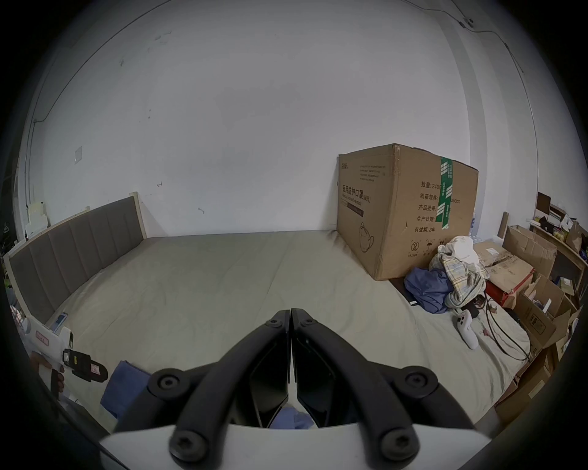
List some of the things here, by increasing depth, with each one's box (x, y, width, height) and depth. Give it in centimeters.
1. blue cloth: [405, 268, 49, 46]; 44.6 cm
2. large cardboard box: [337, 144, 141, 136]; 50.4 cm

